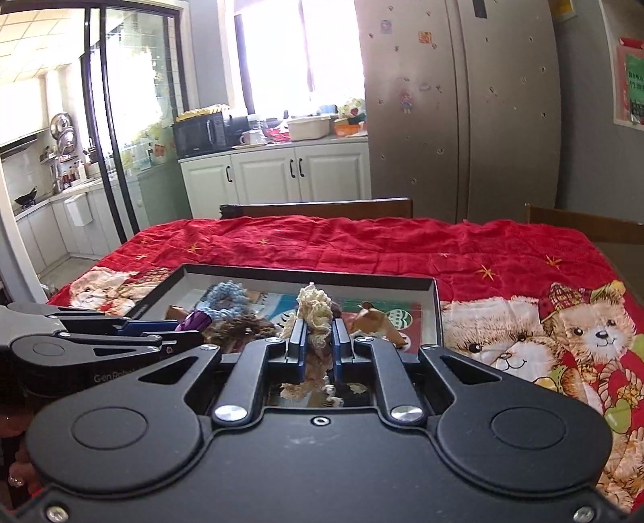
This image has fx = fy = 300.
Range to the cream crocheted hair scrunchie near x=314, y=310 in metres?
0.14
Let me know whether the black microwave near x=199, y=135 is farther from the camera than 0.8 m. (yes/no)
yes
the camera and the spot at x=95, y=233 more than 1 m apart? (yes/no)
yes
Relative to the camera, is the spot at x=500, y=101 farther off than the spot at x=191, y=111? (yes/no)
no
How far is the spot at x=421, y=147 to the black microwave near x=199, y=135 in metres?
1.46
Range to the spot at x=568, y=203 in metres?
1.02
